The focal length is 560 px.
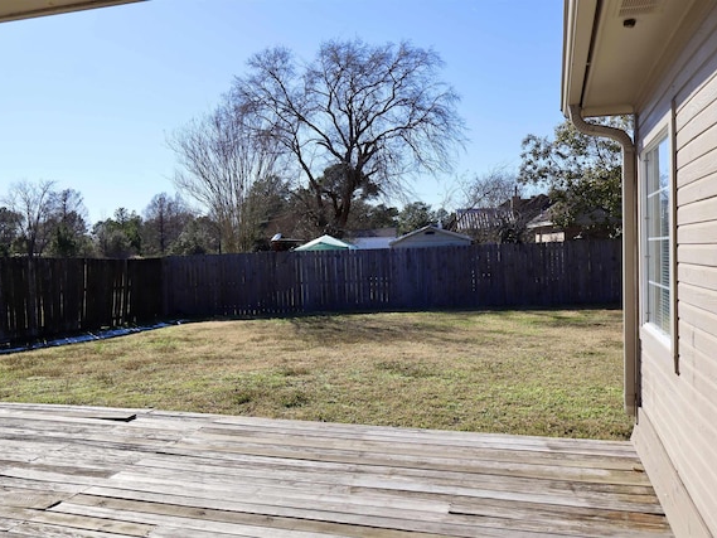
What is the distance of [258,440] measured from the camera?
347cm

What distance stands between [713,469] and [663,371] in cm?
88

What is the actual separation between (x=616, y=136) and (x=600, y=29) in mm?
1262

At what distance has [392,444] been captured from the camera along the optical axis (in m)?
3.37

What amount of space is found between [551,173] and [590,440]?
571 inches

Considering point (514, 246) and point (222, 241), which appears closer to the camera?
point (514, 246)

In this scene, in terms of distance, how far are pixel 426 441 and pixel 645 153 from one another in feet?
6.74

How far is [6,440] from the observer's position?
11.6 ft

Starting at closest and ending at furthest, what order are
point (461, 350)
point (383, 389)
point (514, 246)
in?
point (383, 389), point (461, 350), point (514, 246)

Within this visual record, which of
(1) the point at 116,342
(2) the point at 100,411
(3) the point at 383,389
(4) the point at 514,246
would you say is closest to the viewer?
(2) the point at 100,411

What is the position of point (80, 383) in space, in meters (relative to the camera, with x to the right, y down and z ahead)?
(-2.88, 1.19, 5.73)

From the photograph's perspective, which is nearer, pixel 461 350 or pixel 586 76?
pixel 586 76

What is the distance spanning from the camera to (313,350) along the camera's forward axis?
7.55m

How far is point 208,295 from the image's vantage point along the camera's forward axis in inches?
521

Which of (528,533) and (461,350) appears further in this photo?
(461,350)

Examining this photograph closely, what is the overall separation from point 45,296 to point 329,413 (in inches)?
285

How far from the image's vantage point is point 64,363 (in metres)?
7.02

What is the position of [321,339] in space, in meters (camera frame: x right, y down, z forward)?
(-0.57, 1.09, 8.62)

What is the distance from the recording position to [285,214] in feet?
80.7

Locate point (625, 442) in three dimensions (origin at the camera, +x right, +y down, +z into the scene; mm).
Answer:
(1588, 1034, 3369)

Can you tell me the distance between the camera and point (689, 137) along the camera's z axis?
6.87 feet

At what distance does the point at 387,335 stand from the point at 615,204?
940 centimetres

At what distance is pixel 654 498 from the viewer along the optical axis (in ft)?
8.36
